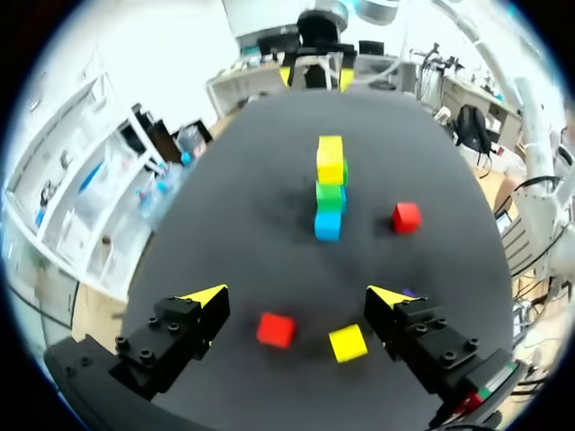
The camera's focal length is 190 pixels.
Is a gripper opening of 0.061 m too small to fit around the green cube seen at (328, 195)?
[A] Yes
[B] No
[B]
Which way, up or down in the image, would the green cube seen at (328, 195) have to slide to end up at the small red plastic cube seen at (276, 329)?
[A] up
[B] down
[B]
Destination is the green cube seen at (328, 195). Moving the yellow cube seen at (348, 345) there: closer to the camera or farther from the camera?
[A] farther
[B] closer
[A]
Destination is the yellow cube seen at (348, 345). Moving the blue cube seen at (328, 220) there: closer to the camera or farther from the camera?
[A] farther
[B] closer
[B]
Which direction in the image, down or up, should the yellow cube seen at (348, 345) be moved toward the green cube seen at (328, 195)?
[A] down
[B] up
[B]
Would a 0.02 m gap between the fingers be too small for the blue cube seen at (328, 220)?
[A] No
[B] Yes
[B]
